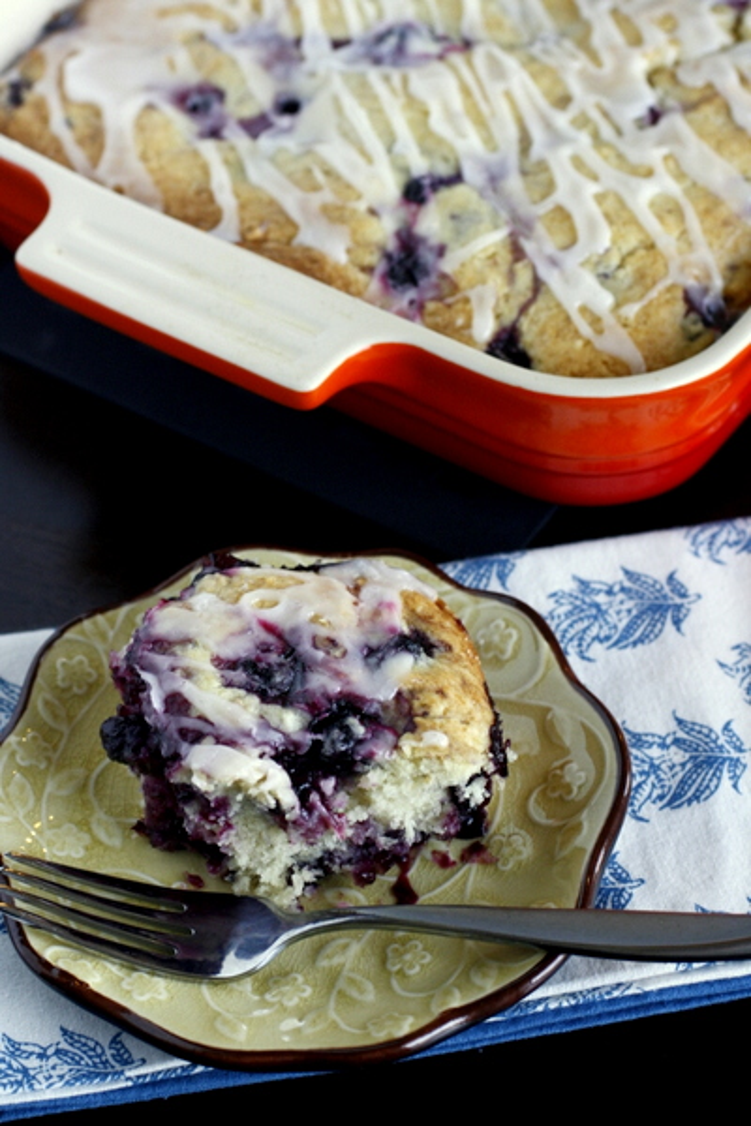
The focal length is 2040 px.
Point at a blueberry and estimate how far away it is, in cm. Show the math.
Position in the image: (402, 646)
Opposite edges: (365, 655), (432, 640)
Size in the image = √((432 - 365)² + (655 - 640)²) = 69 px
True size ≈ 1.5 cm
Depth = focal length × true size / size in the image = 2040 × 1.5 / 69 = 44.3 cm
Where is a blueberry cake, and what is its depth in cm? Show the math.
Position in the image: (305, 723)
Opposite edges: (121, 708), (504, 742)
Size in the image = √((504 - 121)² + (742 - 708)²) = 385 px
True size ≈ 8.3 cm
Depth = focal length × true size / size in the image = 2040 × 8.3 / 385 = 44.0 cm
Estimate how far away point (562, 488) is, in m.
0.54
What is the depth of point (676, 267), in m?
0.55
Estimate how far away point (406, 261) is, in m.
0.55
